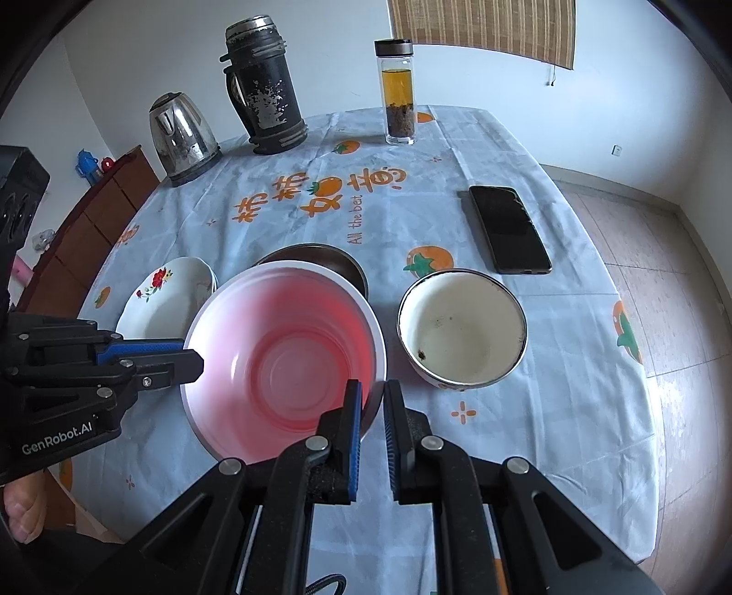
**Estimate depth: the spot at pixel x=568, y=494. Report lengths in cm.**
16.4 centimeters.

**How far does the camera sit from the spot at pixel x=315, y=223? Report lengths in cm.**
36.9 centimeters.

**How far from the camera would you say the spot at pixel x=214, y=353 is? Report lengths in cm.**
15.5 centimeters.

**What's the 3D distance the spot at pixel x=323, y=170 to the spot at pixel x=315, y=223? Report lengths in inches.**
6.1 inches.

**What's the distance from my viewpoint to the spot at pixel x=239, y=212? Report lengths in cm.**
41.2 centimeters.

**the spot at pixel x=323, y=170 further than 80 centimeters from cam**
No.

